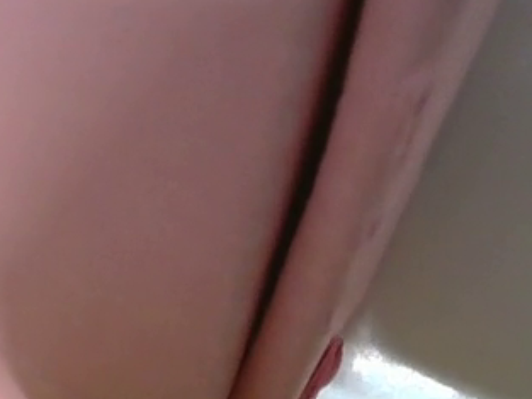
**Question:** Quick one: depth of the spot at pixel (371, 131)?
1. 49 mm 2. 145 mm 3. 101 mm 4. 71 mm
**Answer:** 4

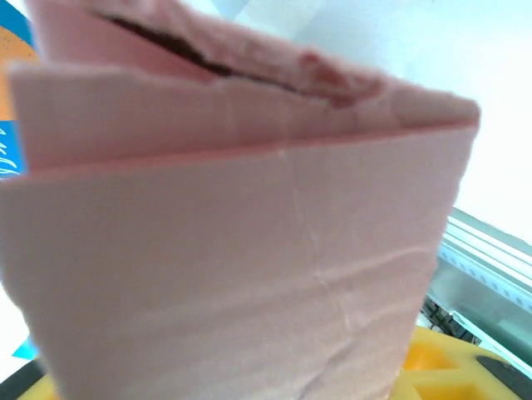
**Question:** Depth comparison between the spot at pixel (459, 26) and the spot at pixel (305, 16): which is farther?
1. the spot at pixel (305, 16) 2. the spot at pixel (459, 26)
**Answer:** 1

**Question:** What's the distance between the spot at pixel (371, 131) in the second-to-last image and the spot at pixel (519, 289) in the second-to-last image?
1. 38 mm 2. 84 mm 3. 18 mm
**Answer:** 1

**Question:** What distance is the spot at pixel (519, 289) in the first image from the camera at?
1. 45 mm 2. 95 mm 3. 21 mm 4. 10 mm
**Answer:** 2

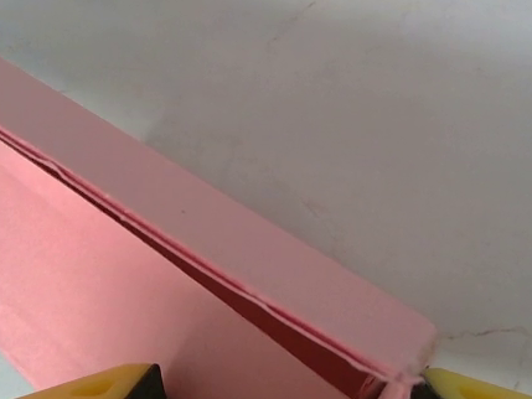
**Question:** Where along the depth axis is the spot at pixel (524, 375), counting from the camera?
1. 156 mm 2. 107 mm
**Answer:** 1

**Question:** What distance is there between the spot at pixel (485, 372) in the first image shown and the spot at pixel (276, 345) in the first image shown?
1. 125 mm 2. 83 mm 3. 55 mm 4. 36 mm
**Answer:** 4

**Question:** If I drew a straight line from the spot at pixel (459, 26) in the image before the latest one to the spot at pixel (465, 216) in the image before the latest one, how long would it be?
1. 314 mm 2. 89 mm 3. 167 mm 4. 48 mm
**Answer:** 3

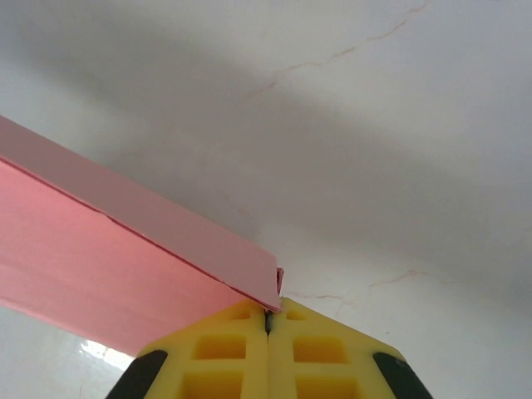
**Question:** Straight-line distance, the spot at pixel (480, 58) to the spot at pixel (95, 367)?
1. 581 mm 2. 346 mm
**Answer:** 2

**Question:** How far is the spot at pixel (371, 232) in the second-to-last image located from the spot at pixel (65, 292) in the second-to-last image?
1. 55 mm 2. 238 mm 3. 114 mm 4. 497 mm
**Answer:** 3

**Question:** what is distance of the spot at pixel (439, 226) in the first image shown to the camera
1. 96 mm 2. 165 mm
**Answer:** 1

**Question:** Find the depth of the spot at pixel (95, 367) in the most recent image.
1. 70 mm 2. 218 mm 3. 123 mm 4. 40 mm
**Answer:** 2

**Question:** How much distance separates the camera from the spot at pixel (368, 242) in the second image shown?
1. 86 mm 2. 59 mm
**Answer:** 2

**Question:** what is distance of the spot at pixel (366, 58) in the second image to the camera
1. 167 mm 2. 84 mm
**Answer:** 1

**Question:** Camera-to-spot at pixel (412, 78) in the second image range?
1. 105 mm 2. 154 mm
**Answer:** 2

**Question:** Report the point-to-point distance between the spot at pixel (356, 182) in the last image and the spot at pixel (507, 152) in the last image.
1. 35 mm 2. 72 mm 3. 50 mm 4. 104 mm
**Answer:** 4

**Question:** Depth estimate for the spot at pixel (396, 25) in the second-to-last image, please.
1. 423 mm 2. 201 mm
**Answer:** 2

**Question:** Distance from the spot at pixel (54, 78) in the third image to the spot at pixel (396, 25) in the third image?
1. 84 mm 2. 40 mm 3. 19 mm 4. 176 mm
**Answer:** 4

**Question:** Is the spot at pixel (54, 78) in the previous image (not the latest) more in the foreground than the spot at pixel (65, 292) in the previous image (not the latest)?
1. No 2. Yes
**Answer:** 1

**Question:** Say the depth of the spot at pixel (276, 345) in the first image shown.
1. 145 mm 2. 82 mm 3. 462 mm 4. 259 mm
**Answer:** 2

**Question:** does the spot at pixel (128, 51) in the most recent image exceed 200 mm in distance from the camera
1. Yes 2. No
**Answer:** 1

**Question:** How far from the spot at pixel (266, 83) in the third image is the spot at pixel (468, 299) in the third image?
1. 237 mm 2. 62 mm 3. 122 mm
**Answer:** 3

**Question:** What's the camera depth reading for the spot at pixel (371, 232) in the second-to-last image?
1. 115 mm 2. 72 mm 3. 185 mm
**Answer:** 3

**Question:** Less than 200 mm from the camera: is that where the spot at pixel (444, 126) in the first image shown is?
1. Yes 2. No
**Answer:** 1

